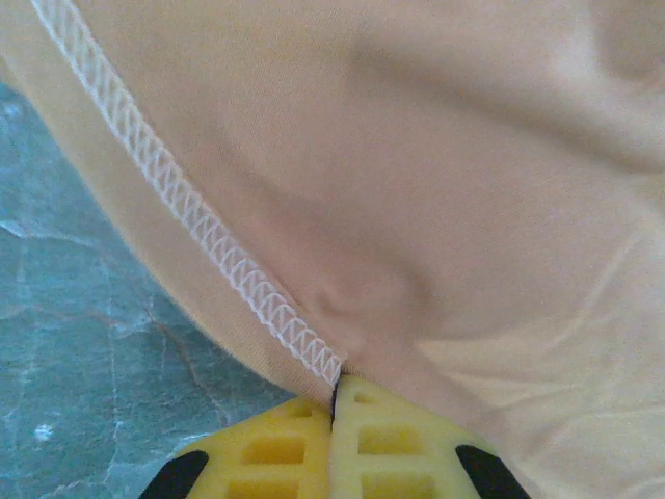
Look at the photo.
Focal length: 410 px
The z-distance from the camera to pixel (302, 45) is 0.090 m.
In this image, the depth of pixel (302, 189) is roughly 0.096 m.
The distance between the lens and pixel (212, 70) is 0.090 m.
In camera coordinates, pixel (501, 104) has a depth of 0.098 m.
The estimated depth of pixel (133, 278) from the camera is 0.096 m.
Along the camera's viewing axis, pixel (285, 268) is 0.097 m out.
